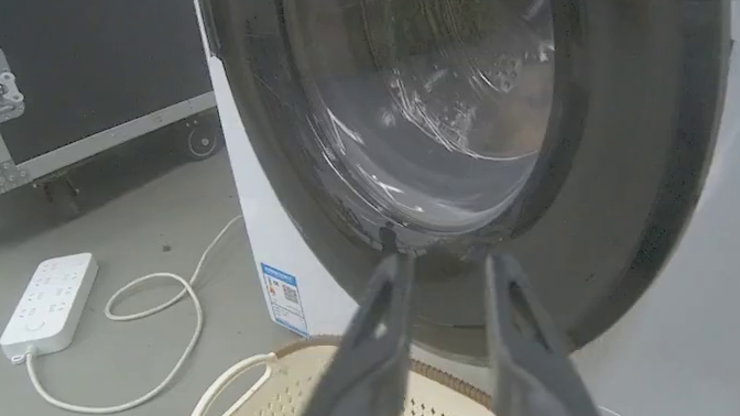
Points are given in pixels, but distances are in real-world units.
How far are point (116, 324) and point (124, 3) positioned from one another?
26.35 inches

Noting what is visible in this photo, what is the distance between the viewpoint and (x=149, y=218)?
1.236 m

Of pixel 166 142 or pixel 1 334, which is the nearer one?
pixel 1 334

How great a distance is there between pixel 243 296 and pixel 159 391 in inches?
8.62

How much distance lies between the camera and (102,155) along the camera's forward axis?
1583 millimetres

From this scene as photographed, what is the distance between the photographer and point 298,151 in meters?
0.568

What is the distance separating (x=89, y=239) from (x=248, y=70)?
0.794m

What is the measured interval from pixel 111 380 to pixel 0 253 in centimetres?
54.1

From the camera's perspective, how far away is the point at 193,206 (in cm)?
127.5

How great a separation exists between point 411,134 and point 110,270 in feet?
2.532

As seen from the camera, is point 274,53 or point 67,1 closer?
point 274,53

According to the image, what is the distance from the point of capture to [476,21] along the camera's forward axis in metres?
0.463

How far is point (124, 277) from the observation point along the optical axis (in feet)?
3.418

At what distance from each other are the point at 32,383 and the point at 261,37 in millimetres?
638

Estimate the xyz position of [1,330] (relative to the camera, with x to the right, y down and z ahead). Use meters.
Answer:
(-0.607, 0.204, 0.941)

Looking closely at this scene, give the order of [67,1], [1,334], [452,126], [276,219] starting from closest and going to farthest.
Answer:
[452,126], [276,219], [1,334], [67,1]

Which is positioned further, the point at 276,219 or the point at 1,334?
the point at 1,334

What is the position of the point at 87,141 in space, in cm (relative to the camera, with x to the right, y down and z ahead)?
(-57.9, -13.6, 118.9)

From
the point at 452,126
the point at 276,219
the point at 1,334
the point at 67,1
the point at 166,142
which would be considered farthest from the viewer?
the point at 166,142

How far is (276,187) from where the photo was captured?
60.7 centimetres

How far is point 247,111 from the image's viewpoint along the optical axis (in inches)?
23.22

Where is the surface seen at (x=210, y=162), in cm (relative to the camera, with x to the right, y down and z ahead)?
(-41.4, -11.8, 148.3)

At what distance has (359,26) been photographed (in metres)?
0.532
